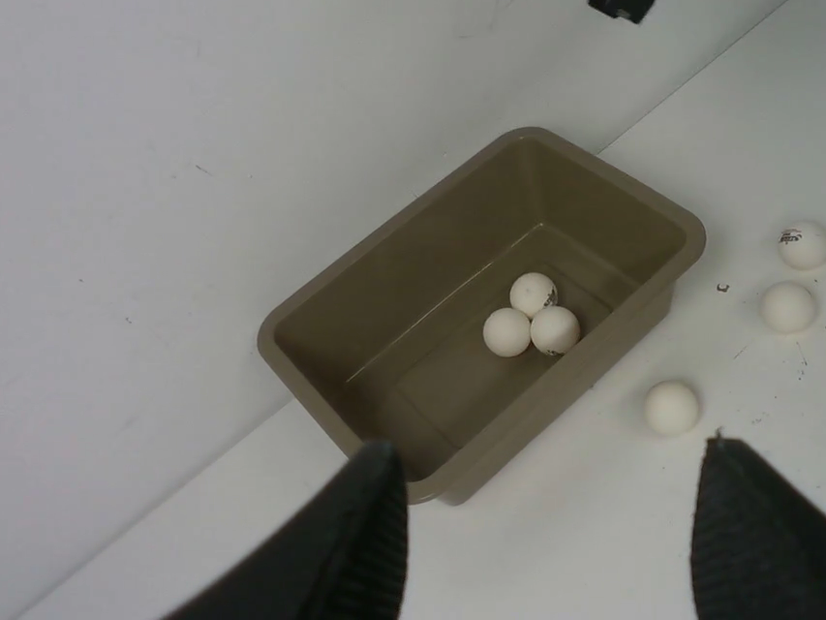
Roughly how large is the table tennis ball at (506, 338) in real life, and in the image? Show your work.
Physical size ≈ 3.9 cm
Edges: (506, 308), (506, 356)
Size in pixels = 356 - 308 = 48 px
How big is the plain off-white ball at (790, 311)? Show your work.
Physical size ≈ 4.0 cm
Edges: (768, 288), (806, 327)
Size in pixels = √((806 - 768)² + (327 - 288)²) = 54 px
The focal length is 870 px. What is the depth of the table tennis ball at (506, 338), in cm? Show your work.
Distance = focal length · physical size / size in pixels = 870 · 3.9 / 48 = 70.7 cm
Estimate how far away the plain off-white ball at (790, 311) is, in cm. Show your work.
Distance = focal length · physical size / size in pixels = 870 · 4.0 / 54 = 64.4 cm
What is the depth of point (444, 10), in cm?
65.9
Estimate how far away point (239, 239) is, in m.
0.639
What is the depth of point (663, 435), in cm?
64.5
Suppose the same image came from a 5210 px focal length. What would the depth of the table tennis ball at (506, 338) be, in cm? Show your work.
Distance = focal length · physical size / size in pixels = 5210 · 3.9 / 48 = 423.3 cm
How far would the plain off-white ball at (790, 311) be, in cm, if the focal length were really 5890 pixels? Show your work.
Distance = focal length · physical size / size in pixels = 5890 · 4.0 / 54 = 436.3 cm
